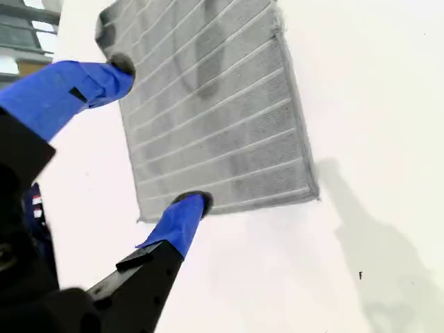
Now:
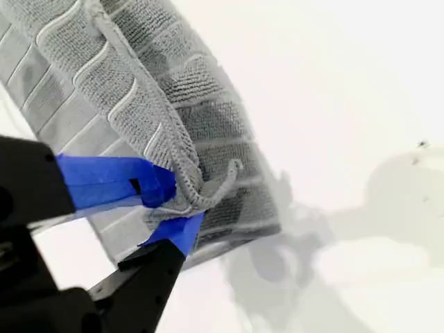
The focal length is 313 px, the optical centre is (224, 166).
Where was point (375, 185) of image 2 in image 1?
out of view
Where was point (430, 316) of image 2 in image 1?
out of view
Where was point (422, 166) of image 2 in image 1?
out of view
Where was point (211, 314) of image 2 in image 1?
[342, 226]
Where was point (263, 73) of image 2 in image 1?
out of view
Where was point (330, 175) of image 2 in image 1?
out of view
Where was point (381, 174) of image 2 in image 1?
out of view
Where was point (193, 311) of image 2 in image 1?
[323, 223]
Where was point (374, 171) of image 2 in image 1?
out of view
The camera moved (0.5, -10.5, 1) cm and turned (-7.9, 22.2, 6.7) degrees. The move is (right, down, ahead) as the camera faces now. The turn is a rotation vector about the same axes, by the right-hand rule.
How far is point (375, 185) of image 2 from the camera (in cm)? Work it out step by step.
In image 1: out of view, so can't triangulate
Estimated depth ≈ 16.8 cm
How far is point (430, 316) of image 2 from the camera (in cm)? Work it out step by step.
In image 1: out of view, so can't triangulate
Estimated depth ≈ 17.4 cm
